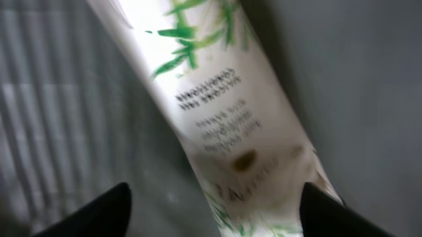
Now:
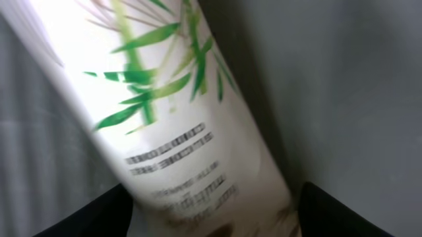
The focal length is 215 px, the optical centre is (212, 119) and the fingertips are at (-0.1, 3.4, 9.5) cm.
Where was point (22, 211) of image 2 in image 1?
[83, 155]
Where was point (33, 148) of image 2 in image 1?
[88, 105]
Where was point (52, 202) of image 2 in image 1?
[104, 147]
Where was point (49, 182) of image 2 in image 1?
[101, 132]
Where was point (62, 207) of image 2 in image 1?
[112, 150]
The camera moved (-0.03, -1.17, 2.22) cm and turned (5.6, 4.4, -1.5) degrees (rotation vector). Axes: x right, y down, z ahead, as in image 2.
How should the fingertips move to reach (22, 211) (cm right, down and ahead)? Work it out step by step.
In image 1: (83, 155)
Lens distortion: small
With the camera's turn undone = (83, 155) rotated by (-5.6, -4.4, 1.5) degrees = (55, 176)
Shift in y = 176 − 211 = -35 px
Pixels from centre = 176 − 119 = 57 px
Depth = (focal length × move down − pixels from centre × move ahead) ÷ shift = (215 × (-1.17) − 57 × 2.22) ÷ (-35) = (-251.55 − 126.54) ÷ (-35) = -378.09 ÷ (-35) = 10.8 cm
Right of the camera = (x − centre x) × depth ÷ focal length = (22 − 212) × 10.8 ÷ 215 = -9.5 cm
Down from the camera = (y − centre y) × depth ÷ focal length = (211 − 119) × 10.8 ÷ 215 = 4.6 cm
Offset = (right, down, depth) − fingertips = (-9.5, 4.6, 10.8) − (-0.1, 3.4, 9.5) = (-9.4, 1.2, 1.3) cm
Between the fingers? no
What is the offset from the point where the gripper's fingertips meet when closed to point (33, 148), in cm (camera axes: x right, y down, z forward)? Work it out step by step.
In image 1: (88, 105)
Lens distortion: small
With the camera's turn undone = (88, 105) rotated by (-5.6, -4.4, 1.5) degrees = (65, 122)
Shift in x = 65 − 33 = 32 px
Pixels from centre = 65 − 212 = -147 px
Depth = (focal length × move right − pixels from centre × move ahead) ÷ shift = (215 × (-0.03) − (-147) × 2.22) ÷ 32 = (-6.45 − (-326.34)) ÷ 32 = 319.89 ÷ 32 = 10.0 cm
Right of the camera = (x − centre x) × depth ÷ focal length = (33 − 212) × 10.0 ÷ 215 = -8.3 cm
Down from the camera = (y − centre y) × depth ÷ focal length = (148 − 119) × 10.0 ÷ 215 = 1.3 cm
Offset = (right, down, depth) − fingertips = (-8.3, 1.3, 10.0) − (-0.1, 3.4, 9.5) = (-8.2, -2.1, 0.5) cm
Between the fingers? no
